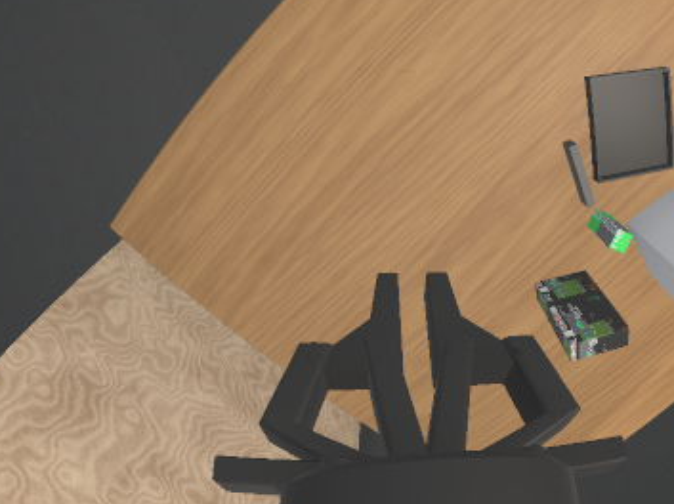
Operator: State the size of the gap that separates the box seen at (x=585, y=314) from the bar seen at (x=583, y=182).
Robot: ~8 cm
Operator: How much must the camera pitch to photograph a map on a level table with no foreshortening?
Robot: ~26°
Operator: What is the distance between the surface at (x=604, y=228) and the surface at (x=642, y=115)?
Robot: ~11 cm
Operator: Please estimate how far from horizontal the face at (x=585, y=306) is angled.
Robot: ~90°
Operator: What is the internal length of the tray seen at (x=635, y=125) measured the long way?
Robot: ~9 cm
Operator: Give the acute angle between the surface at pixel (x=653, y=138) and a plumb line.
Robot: ~90°
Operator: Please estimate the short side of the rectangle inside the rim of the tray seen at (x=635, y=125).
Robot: ~8 cm
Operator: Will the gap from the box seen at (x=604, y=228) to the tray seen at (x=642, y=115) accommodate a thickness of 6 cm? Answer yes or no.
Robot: No
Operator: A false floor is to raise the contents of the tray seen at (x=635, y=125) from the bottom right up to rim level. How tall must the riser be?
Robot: ~1 cm
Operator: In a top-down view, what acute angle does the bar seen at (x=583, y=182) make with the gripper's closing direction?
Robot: ~65°
